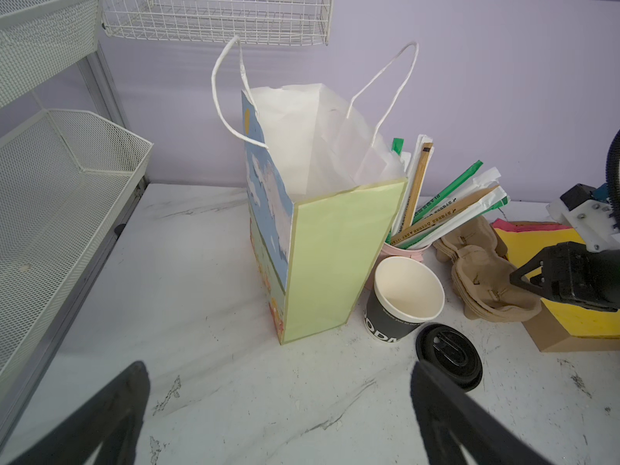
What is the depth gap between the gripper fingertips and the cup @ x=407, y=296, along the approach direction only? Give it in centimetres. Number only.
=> 23.5
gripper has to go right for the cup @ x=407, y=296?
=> yes
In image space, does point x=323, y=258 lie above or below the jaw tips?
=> above
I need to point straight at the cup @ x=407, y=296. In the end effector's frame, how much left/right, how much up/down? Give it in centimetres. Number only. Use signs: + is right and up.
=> 18.5, -16.4
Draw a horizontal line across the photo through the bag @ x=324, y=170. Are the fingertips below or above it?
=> below
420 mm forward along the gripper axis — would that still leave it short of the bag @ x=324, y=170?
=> no
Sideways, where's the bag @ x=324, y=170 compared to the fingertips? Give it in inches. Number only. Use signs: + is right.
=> 2.7
